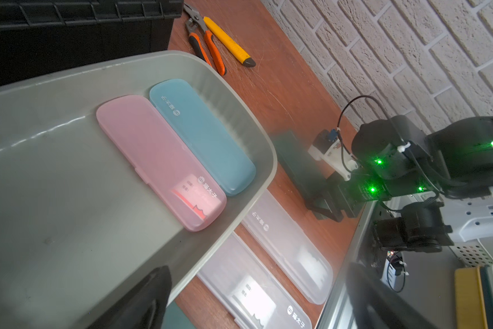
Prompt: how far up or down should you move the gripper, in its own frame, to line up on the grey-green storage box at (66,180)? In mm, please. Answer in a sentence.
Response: It's 30 mm down.

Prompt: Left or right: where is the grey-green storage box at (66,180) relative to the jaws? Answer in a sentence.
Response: The answer is left.

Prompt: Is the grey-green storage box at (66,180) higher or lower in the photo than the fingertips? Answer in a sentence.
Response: The grey-green storage box at (66,180) is higher in the photo.

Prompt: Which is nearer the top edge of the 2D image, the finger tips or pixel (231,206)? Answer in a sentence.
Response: Pixel (231,206) is nearer the top of the 2D image than the finger tips.

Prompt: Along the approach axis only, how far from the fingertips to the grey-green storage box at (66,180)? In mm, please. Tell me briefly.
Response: 132 mm from the fingertips.

